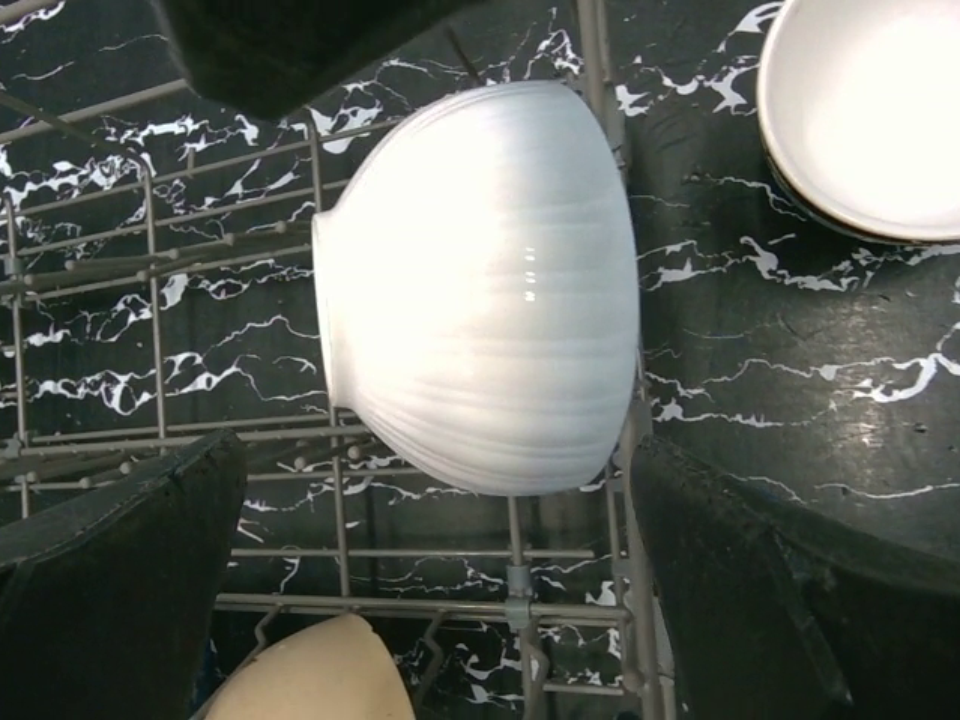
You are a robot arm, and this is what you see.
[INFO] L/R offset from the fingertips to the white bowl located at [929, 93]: Right: 17.8 centimeters
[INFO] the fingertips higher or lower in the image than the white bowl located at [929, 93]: Lower
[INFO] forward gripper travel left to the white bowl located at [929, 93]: 14.4 centimeters
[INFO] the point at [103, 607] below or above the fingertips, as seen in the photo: Below
